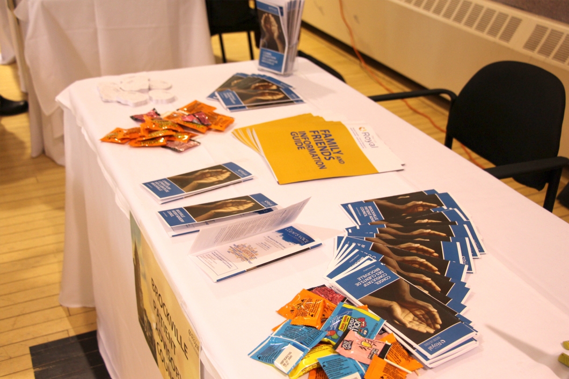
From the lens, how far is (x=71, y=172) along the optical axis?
57.9 inches

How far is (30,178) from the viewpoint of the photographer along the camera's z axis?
2436 millimetres

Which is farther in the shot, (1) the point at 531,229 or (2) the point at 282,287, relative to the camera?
(1) the point at 531,229

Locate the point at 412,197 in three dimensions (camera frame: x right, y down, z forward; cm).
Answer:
(28, 2, 103)

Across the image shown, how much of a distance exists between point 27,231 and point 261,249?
5.46ft

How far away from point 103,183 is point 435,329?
866mm

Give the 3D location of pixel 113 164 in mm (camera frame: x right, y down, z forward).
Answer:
(-396, -57, 1076)

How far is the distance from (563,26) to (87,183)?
8.32 ft

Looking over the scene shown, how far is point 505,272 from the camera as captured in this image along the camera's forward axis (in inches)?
33.3

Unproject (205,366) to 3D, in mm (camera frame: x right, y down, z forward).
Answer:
(-118, 265, 694)

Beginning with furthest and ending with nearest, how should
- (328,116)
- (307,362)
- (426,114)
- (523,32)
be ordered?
(426,114), (523,32), (328,116), (307,362)

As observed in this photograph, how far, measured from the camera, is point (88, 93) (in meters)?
1.41

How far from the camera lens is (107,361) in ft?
4.99

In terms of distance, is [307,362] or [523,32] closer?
[307,362]

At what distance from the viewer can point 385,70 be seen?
415 cm

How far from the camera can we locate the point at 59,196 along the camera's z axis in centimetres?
231

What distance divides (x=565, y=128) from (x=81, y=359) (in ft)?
8.50

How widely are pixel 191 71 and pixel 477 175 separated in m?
1.00

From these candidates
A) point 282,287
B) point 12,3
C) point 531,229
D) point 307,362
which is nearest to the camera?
point 307,362

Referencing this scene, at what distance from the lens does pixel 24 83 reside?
2877mm

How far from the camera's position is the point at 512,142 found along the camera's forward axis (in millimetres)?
1534

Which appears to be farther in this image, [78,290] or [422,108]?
[422,108]

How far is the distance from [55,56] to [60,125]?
0.39 meters
